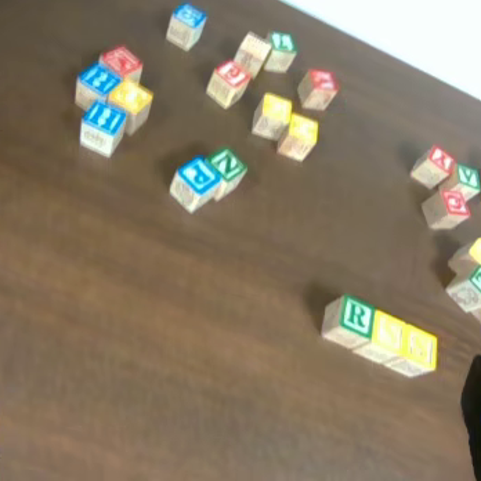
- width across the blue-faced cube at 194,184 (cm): 4.4
